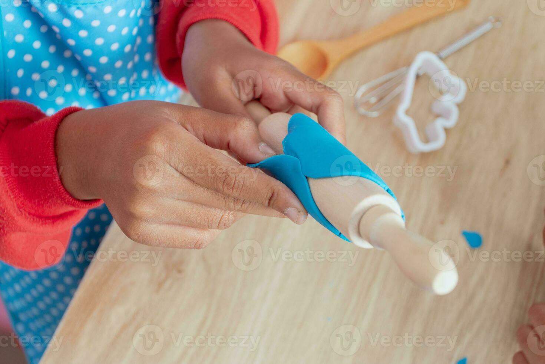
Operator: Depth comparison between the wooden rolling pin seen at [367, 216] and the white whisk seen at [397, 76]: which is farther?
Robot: the white whisk
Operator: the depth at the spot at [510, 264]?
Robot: approximately 43.7 cm
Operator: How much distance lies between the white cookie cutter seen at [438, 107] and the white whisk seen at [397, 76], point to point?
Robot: approximately 4.1 cm
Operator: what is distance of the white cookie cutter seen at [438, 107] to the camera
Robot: approximately 48.0 cm
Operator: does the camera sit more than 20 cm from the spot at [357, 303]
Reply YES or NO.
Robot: YES
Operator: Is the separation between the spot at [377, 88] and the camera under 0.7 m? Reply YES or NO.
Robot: YES
